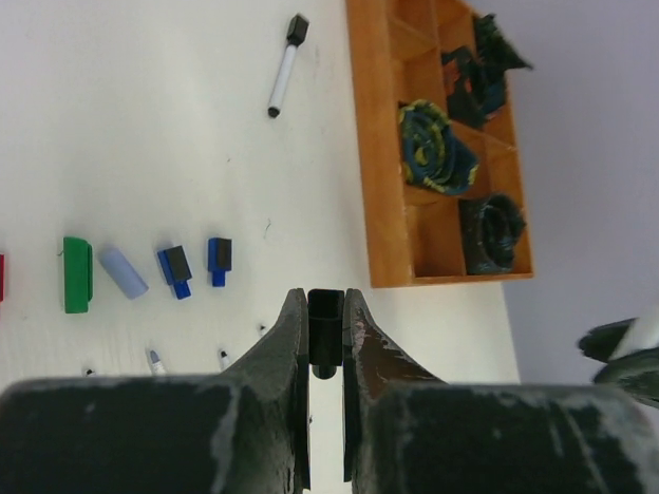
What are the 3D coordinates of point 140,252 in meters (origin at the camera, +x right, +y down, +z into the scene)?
(-0.117, 0.004, 0.256)

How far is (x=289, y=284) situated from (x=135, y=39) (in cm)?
20.2

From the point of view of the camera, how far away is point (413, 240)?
0.442m

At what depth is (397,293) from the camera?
0.415 metres

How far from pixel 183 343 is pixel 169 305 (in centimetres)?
2.6

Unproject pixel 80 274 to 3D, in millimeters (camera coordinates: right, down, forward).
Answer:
(-137, 15, 226)

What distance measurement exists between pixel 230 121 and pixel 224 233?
87 mm

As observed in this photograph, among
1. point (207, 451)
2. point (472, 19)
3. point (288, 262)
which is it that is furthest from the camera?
point (472, 19)

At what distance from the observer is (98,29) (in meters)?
0.257

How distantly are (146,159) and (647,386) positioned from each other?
28.5cm

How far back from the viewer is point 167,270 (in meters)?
0.258

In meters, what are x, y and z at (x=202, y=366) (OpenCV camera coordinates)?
(-0.084, 0.079, 0.271)

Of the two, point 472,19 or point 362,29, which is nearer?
point 362,29

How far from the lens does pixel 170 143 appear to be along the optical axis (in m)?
0.279

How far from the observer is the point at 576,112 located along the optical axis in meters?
0.535

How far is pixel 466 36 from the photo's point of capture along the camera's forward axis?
503 millimetres

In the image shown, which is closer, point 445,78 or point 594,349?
point 594,349

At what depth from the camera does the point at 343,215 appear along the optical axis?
379mm

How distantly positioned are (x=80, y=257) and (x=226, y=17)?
0.217 m

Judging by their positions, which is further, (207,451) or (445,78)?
(445,78)

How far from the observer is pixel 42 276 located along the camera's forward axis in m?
0.221

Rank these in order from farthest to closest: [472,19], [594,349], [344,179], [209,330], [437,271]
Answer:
1. [472,19]
2. [437,271]
3. [344,179]
4. [209,330]
5. [594,349]

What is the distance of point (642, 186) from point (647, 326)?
44.4cm
